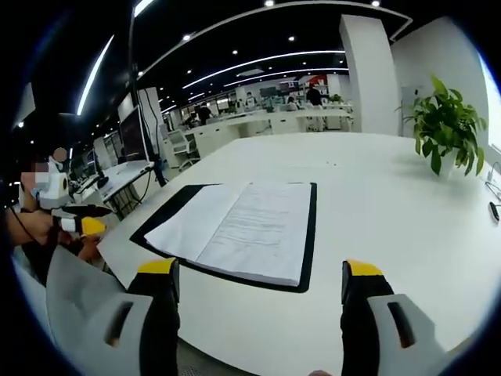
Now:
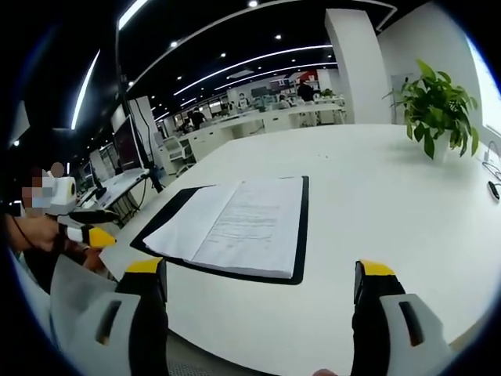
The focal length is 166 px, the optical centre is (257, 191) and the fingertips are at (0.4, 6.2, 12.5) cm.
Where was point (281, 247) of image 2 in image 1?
[289, 254]
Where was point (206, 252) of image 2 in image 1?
[211, 254]
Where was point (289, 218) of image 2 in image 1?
[297, 225]
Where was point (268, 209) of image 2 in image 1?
[276, 214]
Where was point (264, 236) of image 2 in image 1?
[272, 242]
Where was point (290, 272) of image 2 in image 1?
[296, 281]
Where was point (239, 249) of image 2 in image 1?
[246, 254]
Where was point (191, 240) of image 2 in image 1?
[195, 240]
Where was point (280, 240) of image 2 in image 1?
[288, 247]
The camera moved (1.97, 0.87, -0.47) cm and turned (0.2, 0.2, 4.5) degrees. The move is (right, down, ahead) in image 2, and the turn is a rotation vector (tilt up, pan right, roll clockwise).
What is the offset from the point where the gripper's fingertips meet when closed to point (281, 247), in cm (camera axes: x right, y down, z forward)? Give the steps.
Same point in image 1: (289, 254)
Lens distortion: too large to triangulate
Depth by eye ~ 25.6 cm
Right of the camera ~ 4.0 cm
Down from the camera ~ 9.1 cm
From the fingertips = (right, down, depth) - fingertips = (4.0, 9.1, 25.6) - (0.4, 6.2, 12.5) = (3.6, 2.9, 13.1) cm
Is that point where the fingertips would close? no
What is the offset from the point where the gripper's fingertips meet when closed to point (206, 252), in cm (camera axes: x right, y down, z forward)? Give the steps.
Same point in image 1: (211, 254)
Lens distortion: small
With the camera's turn undone = (211, 254) rotated by (-0.2, -0.2, -4.5) degrees = (215, 258)
Shift in x = 215 - 206 = 9 px, too small to triangulate
Depth by eye ~ 28.9 cm
Right of the camera ~ -9.7 cm
Down from the camera ~ 11.7 cm
From the fingertips = (right, down, depth) - fingertips = (-9.7, 11.7, 28.9) - (0.4, 6.2, 12.5) = (-10.1, 5.5, 16.4) cm
Is that point where the fingertips would close? no
